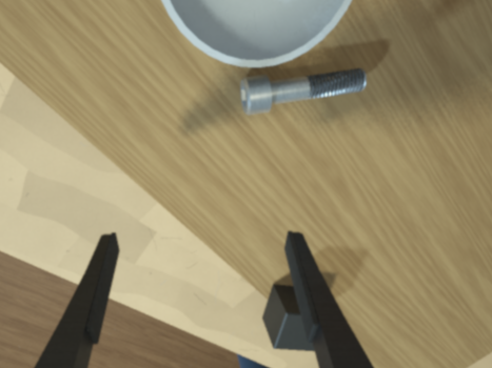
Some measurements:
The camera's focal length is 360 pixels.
| L/R of the block located at (284, 320) w.r.t. gripper | right |
| the bolt located at (297, 88) side-to-side offset from the jaws (inches) | right by 1.9 |
| the surface at (196, 49) from gripper fingertips (inches) | 3.9 |
| fingertips to the bolt located at (297, 88) along approach axis (inches) | 2.9 |
| end effector approach distance the block located at (284, 320) (inches) | 1.0 |
